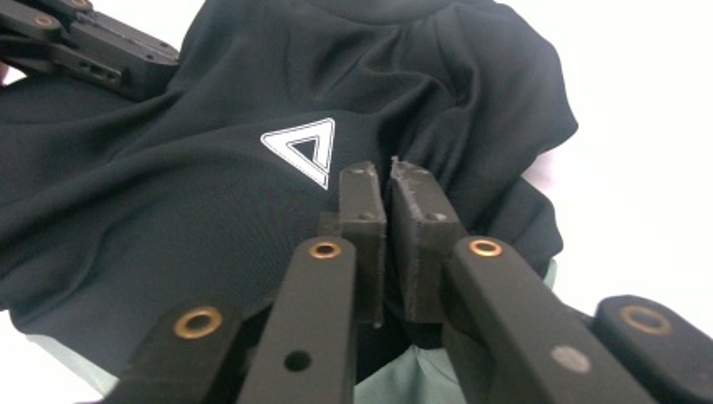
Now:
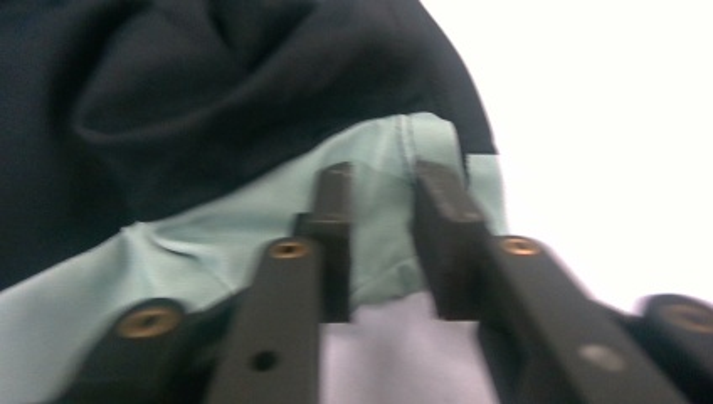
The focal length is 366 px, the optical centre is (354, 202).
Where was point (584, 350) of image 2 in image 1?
on the gripper
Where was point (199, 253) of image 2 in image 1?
hidden
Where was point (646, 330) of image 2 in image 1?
on the gripper
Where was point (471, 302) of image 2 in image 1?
on the gripper
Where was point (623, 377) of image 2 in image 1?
on the gripper
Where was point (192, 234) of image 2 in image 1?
hidden
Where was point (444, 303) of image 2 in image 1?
on the gripper
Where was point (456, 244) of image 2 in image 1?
on the gripper
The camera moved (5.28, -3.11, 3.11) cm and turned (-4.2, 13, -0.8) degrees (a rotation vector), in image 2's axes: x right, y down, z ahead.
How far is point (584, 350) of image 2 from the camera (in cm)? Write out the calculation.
Match in image 1: it moves with the camera, so can't triangulate
Depth by eye: about 5.1 cm
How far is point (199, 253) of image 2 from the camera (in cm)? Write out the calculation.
Match in image 1: hidden, so can't triangulate
Depth by eye: about 12.5 cm
